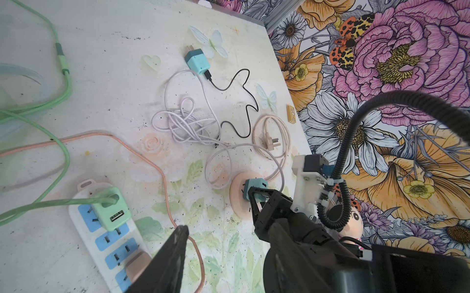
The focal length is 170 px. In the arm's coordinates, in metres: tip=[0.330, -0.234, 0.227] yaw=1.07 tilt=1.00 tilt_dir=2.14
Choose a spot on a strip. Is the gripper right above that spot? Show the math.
Strip: pixel (84, 221)
Going straight down, the gripper lands at: (143, 219)
Error right in the picture ≈ -0.071 m
Error up in the picture ≈ 0.002 m
Picture right, in the arm's axes = (cos(yaw), sin(yaw)) = (cos(1.07), sin(1.07)) = (0.480, 0.877)
Picture up, in the arm's axes = (-sin(yaw), cos(yaw)) = (-0.877, 0.480)
Move = error right * picture right + error up * picture up = -0.071 * (0.480, 0.877) + 0.002 * (-0.877, 0.480) = (-0.036, -0.061) m
Target = tip + move = (0.330, -0.234) + (-0.036, -0.061) = (0.294, -0.295) m
Distance to move = sqrt((-0.036)^2 + (-0.061)^2) = 0.071 m
Lined up (within 0.02 m)? 0.071 >= 0.02, so no
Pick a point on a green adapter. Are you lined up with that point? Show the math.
Green adapter: pixel (109, 208)
Going straight down, the gripper lands at: (143, 219)
Error right in the picture ≈ -0.052 m
Error up in the picture ≈ 0.015 m
Picture right, in the arm's axes = (cos(yaw), sin(yaw)) = (cos(1.07), sin(1.07)) = (0.480, 0.877)
Picture up, in the arm's axes = (-sin(yaw), cos(yaw)) = (-0.877, 0.480)
Move = error right * picture right + error up * picture up = -0.052 * (0.480, 0.877) + 0.015 * (-0.877, 0.480) = (-0.038, -0.038) m
Target = tip + move = (0.330, -0.234) + (-0.038, -0.038) = (0.292, -0.272) m
Distance to move = sqrt((-0.038)^2 + (-0.038)^2) = 0.054 m
Lined up (within 0.02 m)? 0.054 >= 0.02, so no
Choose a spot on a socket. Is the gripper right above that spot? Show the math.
Socket: pixel (237, 205)
Going straight down, the gripper lands at: (143, 219)
Error right in the picture ≈ 0.192 m
Error up in the picture ≈ 0.021 m
Picture right, in the arm's axes = (cos(yaw), sin(yaw)) = (cos(1.07), sin(1.07)) = (0.480, 0.877)
Picture up, in the arm's axes = (-sin(yaw), cos(yaw)) = (-0.877, 0.480)
Move = error right * picture right + error up * picture up = 0.192 * (0.480, 0.877) + 0.021 * (-0.877, 0.480) = (0.074, 0.178) m
Target = tip + move = (0.330, -0.234) + (0.074, 0.178) = (0.404, -0.056) m
Distance to move = sqrt(0.074^2 + 0.178^2) = 0.193 m
Lined up (within 0.02 m)? 0.193 >= 0.02, so no
